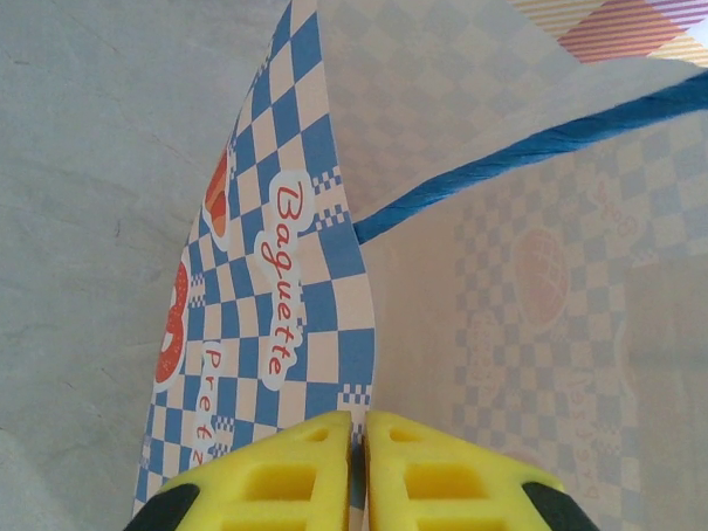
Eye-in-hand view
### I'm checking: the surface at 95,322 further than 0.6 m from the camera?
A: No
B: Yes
A

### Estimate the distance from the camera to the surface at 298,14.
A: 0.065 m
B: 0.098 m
B

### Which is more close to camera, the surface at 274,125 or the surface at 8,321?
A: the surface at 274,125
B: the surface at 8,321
A

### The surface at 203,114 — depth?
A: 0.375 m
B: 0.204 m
A

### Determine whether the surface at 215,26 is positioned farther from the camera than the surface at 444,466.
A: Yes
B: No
A

